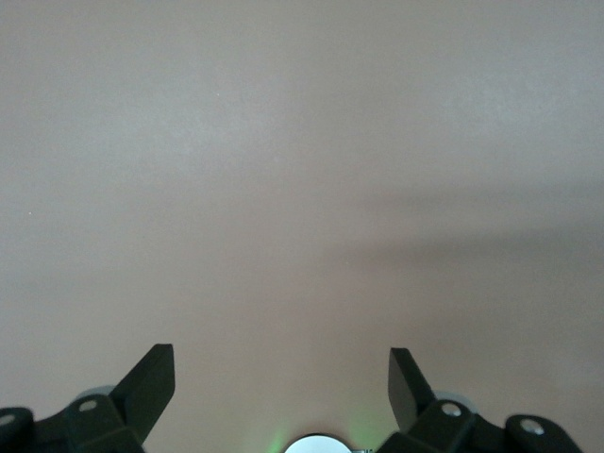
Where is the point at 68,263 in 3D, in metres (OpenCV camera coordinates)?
(-0.414, 0.058, 0.635)

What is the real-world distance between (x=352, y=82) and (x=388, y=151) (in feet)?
0.401

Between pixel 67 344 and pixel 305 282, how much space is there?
1.487 ft

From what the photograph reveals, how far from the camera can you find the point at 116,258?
2.075ft

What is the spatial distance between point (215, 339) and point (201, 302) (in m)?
0.074

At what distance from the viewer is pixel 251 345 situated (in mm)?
660

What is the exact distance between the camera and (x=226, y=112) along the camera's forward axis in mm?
584

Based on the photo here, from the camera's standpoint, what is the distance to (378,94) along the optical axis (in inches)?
22.67

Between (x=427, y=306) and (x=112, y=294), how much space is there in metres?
0.558

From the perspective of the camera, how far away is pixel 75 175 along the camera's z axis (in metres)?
0.606

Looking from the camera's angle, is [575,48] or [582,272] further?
[582,272]

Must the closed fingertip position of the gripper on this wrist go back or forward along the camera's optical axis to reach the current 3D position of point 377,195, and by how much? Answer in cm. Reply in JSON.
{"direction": "forward", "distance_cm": 44.2}

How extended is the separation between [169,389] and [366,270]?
51.0 cm

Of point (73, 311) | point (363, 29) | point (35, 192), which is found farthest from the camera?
point (73, 311)

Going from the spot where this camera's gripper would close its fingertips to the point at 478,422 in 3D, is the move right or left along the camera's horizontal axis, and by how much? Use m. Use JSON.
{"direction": "right", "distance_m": 0.059}

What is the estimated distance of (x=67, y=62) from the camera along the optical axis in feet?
1.879

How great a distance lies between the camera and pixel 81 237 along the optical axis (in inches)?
24.65

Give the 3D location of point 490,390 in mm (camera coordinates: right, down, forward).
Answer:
(342, 295, 670)

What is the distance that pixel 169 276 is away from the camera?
2.092ft

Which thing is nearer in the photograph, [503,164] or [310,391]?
[503,164]

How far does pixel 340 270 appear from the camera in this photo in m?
0.631

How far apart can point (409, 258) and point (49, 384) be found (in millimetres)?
703

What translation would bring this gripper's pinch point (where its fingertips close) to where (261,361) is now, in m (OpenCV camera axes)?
(-0.068, 0.177, 0.502)

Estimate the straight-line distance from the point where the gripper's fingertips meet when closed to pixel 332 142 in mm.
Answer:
476

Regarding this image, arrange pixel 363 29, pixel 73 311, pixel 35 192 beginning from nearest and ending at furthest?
pixel 363 29 < pixel 35 192 < pixel 73 311

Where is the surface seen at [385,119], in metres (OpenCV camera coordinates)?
(0.129, -0.178, 0.583)
